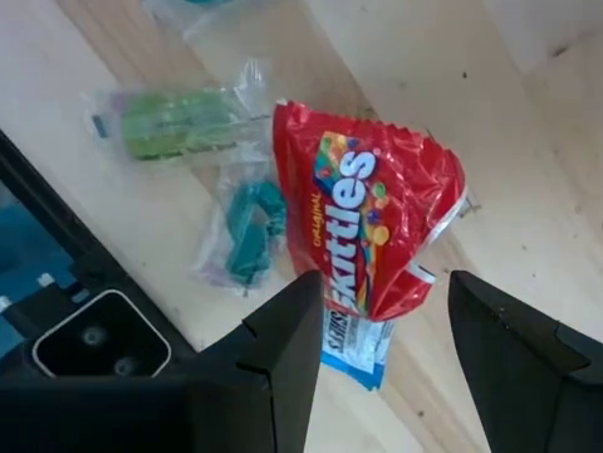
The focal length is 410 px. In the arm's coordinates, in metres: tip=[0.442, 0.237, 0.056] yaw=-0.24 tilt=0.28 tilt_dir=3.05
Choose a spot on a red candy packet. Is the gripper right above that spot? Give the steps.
Red candy packet: pixel (367, 227)
Going straight down, the gripper lands at: (407, 267)
Error right in the image ≈ -0.013 m
Error up in the image ≈ 0.011 m
Image right, in the arm's axes = (cos(yaw), sin(yaw)) = (cos(-0.24), sin(-0.24)) = (0.971, -0.238)
Image up, in the arm's axes = (-sin(yaw), cos(yaw)) = (0.238, 0.971)
Move = error right * image right + error up * image up = -0.013 * (0.971, -0.238) + 0.011 * (0.238, 0.971) = (-0.010, 0.014) m
Target = tip + move = (0.442, 0.237) + (-0.010, 0.014) = (0.432, 0.251) m
Distance to move = sqrt((-0.010)^2 + 0.014^2) = 0.017 m
Lined up (within 0.02 m)? 0.017 < 0.02, so yes
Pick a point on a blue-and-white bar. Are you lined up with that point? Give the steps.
Blue-and-white bar: pixel (354, 350)
Going straight down, the gripper lands at: (407, 267)
Error right in the image ≈ -0.021 m
Error up in the image ≈ -0.047 m
Image right, in the arm's axes = (cos(yaw), sin(yaw)) = (cos(-0.24), sin(-0.24)) = (0.971, -0.238)
Image up, in the arm's axes = (-sin(yaw), cos(yaw)) = (0.238, 0.971)
Move = error right * image right + error up * image up = -0.021 * (0.971, -0.238) + (-0.047) * (0.238, 0.971) = (-0.032, -0.041) m
Target = tip + move = (0.442, 0.237) + (-0.032, -0.041) = (0.410, 0.196) m
Distance to move = sqrt((-0.032)^2 + (-0.041)^2) = 0.052 m
Lined up (within 0.02 m)? 0.052 >= 0.02, so no
